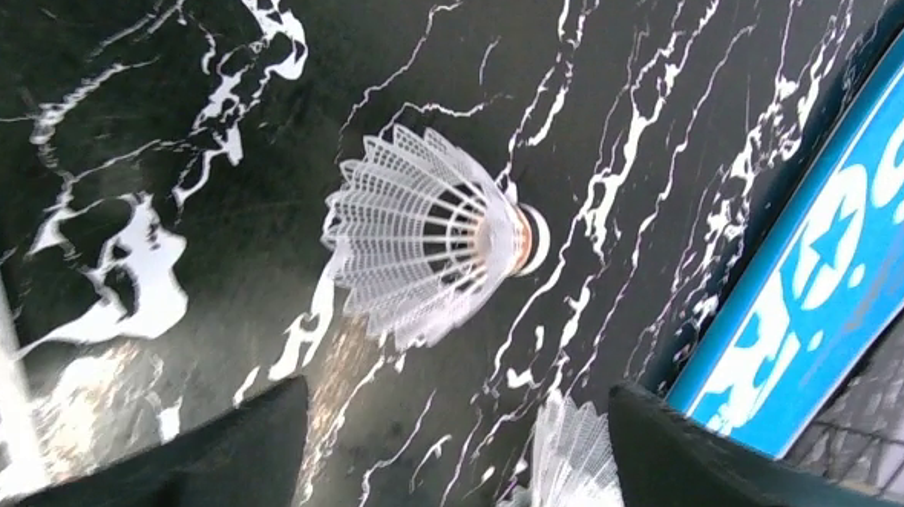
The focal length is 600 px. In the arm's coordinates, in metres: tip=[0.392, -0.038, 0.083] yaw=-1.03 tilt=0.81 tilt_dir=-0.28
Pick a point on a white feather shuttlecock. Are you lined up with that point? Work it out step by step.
White feather shuttlecock: pixel (575, 493)
Where the gripper would land, going straight down: (330, 316)
Offset right in the image ≈ 0.092 m
Offset up in the image ≈ -0.091 m
Image right, in the arm's axes = (cos(yaw), sin(yaw)) = (cos(-1.03), sin(-1.03)) = (0.515, -0.857)
Image up, in the arm's axes = (-sin(yaw), cos(yaw)) = (0.857, 0.515)
Move = offset right · image right + offset up · image up = 0.092 · (0.515, -0.857) + (-0.091) · (0.857, 0.515) = (-0.031, -0.126) m
Target = tip + move = (0.392, -0.038) + (-0.031, -0.126) = (0.361, -0.164) m
Distance to move = √((-0.031)² + (-0.126)²) = 0.130 m
Lined up (within 0.02 m)? 0.130 ≥ 0.02, so no
